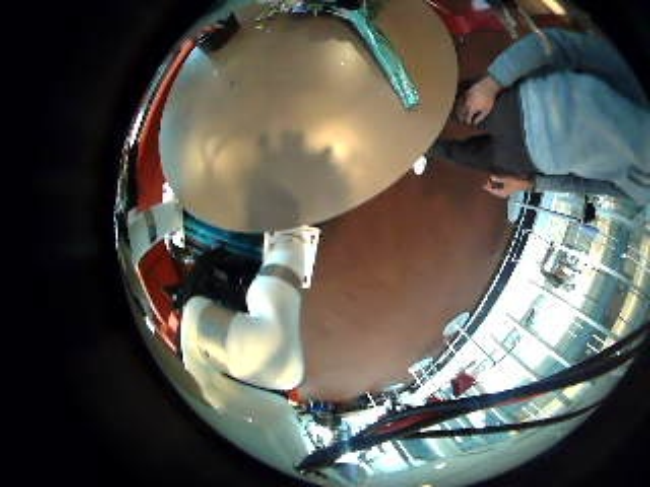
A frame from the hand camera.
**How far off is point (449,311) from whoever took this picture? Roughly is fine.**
198 centimeters

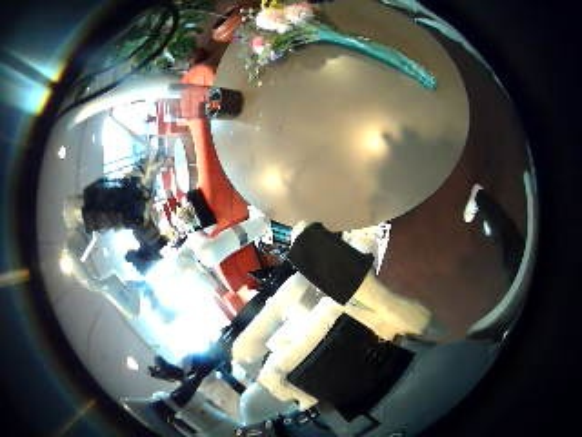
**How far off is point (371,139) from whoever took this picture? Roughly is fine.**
23 centimeters

